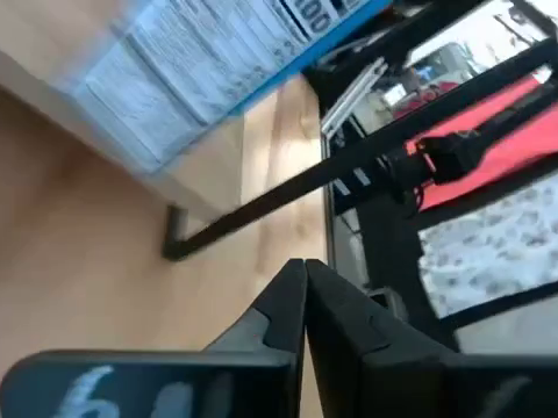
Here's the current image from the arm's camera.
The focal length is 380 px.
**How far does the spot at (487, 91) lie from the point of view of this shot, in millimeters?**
126

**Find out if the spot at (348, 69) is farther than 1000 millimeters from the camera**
no

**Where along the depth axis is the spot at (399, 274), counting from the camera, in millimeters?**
2375

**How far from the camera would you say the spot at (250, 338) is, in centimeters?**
6.1

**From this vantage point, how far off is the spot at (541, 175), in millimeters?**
2363

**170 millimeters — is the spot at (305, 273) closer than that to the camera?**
yes

